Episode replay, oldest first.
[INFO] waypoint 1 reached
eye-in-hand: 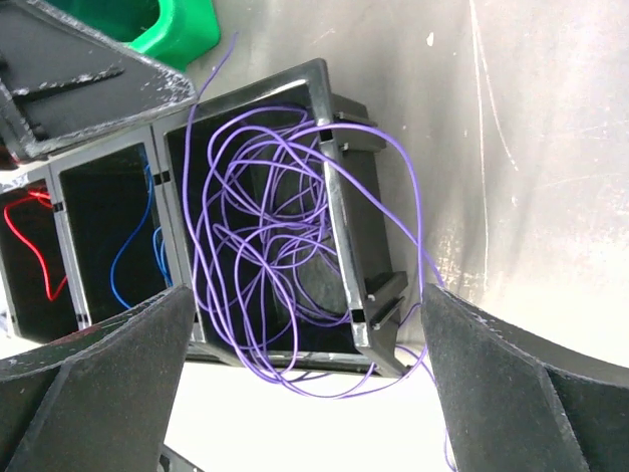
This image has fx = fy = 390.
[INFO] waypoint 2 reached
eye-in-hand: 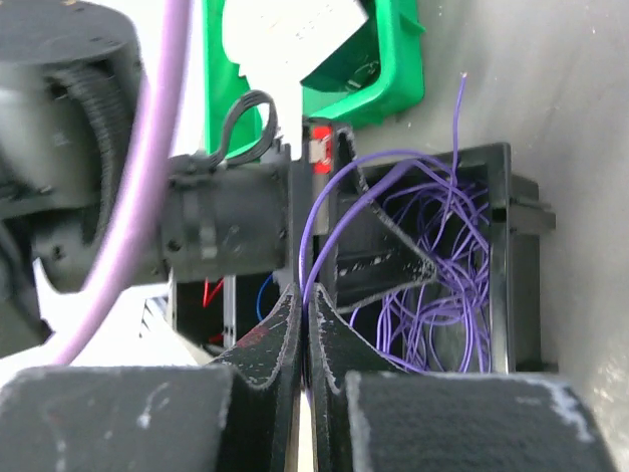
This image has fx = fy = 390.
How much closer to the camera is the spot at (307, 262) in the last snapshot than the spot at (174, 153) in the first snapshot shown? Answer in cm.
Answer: 6.5
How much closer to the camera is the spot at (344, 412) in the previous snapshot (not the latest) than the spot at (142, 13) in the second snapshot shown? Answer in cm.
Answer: 22.1
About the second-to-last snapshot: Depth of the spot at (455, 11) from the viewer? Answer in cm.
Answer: 22.3
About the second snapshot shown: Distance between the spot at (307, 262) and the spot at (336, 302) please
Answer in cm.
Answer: 3.5
